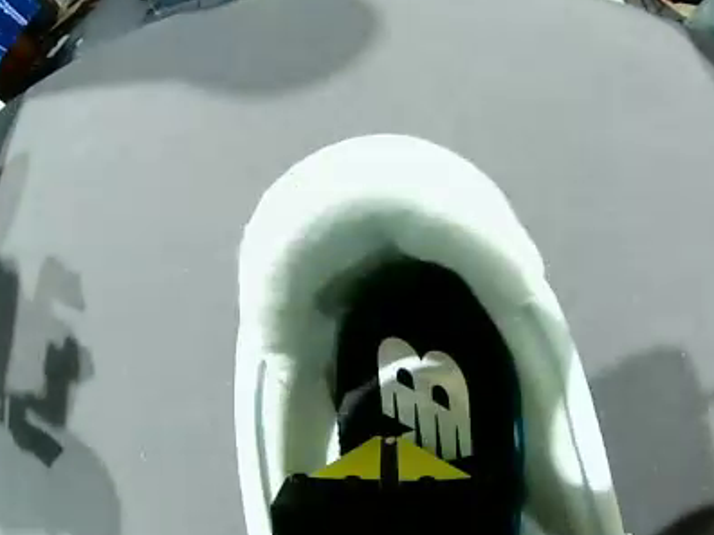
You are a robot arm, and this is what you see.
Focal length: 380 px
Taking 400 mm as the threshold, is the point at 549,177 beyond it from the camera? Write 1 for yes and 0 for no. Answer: 0
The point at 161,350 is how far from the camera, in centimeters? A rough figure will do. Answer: Somewhere near 18 cm.
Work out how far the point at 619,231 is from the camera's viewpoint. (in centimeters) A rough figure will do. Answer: 16 cm, roughly.
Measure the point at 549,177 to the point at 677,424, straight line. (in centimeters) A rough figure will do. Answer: Estimated: 15 cm.
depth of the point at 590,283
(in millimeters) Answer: Approximately 156 mm.
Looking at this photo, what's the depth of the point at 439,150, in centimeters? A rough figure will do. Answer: Estimated at 18 cm.
